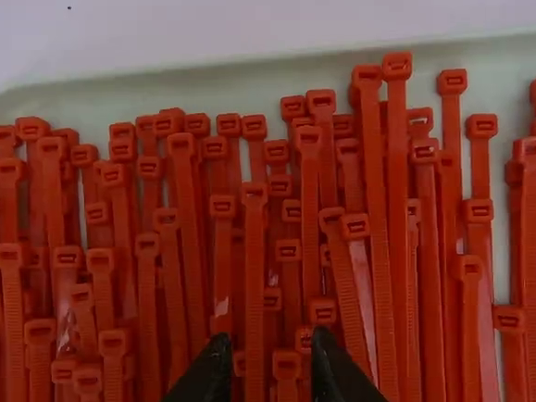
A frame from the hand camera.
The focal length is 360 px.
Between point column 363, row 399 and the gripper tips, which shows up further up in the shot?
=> The gripper tips are further up in the shot.
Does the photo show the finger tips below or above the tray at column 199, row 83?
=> In the photo, the finger tips are below the tray at column 199, row 83.
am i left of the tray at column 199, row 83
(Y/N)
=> N
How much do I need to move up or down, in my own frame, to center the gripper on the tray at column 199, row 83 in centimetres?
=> The gripper's vertical error to the tray at column 199, row 83, expressed in its own frame, is 5.8 cm up.
